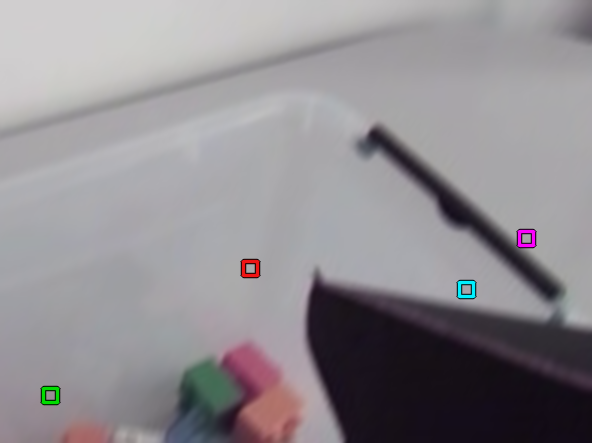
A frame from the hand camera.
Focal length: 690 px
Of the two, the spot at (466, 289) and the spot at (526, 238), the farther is the spot at (526, 238).
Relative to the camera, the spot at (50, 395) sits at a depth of 0.309 meters.
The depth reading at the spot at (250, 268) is 0.344 meters.
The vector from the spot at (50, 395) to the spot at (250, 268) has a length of 0.116 meters.
